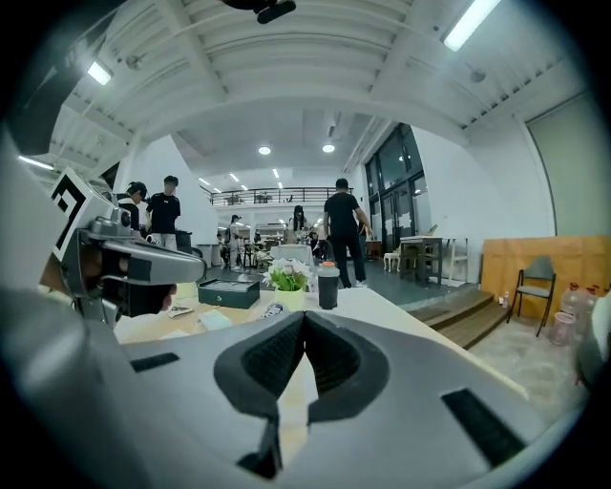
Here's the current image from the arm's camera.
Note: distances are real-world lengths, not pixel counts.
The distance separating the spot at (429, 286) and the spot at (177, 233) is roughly 15.5 feet.
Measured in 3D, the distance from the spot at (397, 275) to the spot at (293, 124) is 19.7 feet.
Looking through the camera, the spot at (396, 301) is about 4.8 feet away.
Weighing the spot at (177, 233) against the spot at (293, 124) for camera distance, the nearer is the spot at (177, 233).
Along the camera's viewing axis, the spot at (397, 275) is 8.6 feet out.
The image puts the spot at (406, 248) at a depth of 8.6 feet.
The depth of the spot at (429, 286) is 5.8 feet.
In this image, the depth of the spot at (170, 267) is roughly 0.4 feet.
